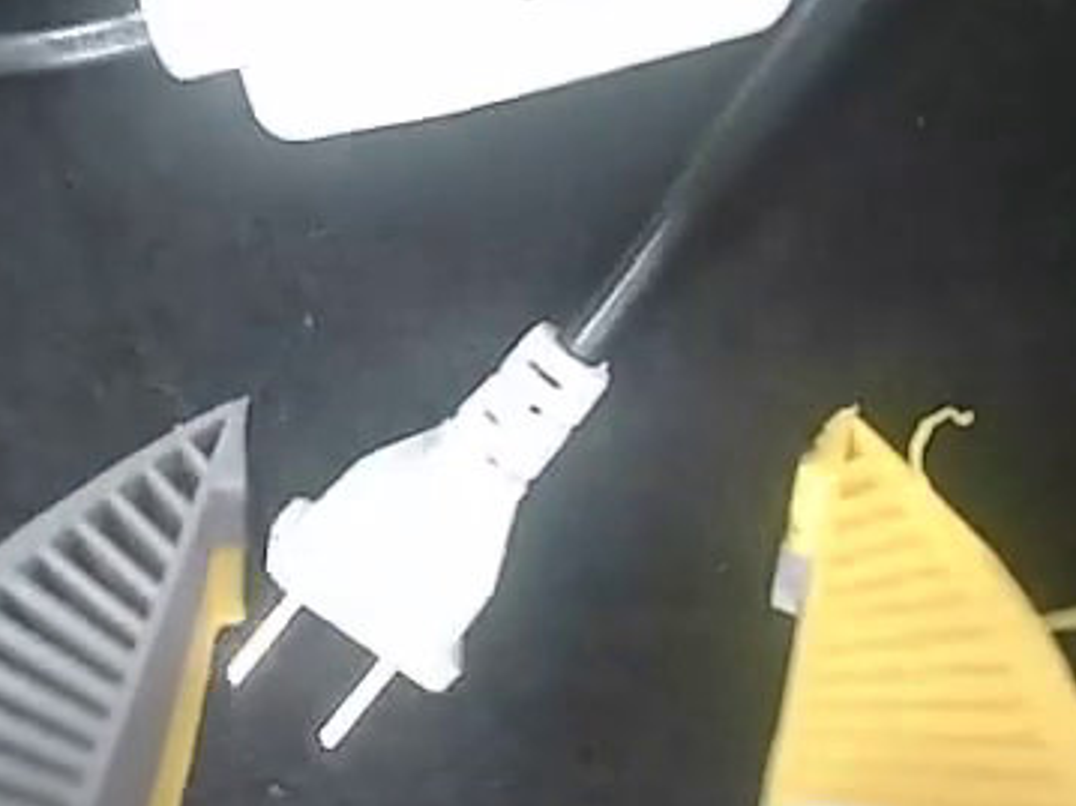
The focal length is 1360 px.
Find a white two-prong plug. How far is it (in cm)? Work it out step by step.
Location: (394, 558)
Edges: (335, 485), (498, 567)
Size in pixels = sqrt((498 - 335)^2 + (567 - 485)^2) = 182 px
True size: about 1.9 cm
Distance from the camera = focal length * true size / size in pixels = 1360 * 1.9 / 182 = 14.2 cm
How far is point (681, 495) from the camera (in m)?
0.14
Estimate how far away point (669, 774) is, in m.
0.15
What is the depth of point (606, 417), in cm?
13.6
